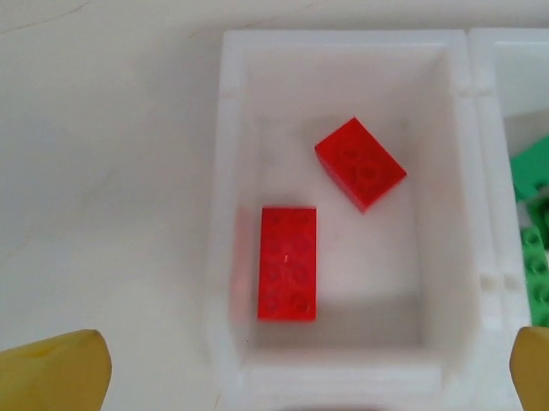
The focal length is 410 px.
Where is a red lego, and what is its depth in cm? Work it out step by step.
Position in the image: (357, 162)
Edge pixels: (332, 133), (384, 193)
Size in pixels = √((384 − 332)² + (193 − 133)²) = 79 px
Physical size ≈ 4.8 cm
Depth = focal length × physical size / size in pixels = 410 × 4.8 / 79 = 24.9 cm
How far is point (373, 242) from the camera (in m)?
0.25
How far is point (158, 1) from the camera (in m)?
0.29
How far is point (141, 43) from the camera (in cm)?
28.4
